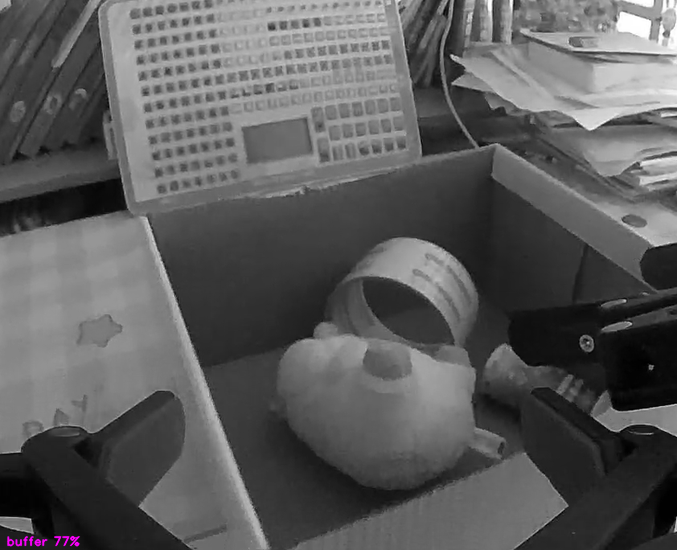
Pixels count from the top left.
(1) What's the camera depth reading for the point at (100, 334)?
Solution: about 16.3in
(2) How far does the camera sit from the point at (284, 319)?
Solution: about 15.2in
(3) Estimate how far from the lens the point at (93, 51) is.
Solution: about 22.0in
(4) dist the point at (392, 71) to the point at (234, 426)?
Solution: about 17.1in
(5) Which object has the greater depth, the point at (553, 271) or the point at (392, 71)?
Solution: the point at (392, 71)
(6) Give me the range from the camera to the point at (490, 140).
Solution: about 28.6in
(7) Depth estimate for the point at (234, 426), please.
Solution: about 13.5in
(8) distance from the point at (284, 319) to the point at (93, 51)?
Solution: about 15.1in
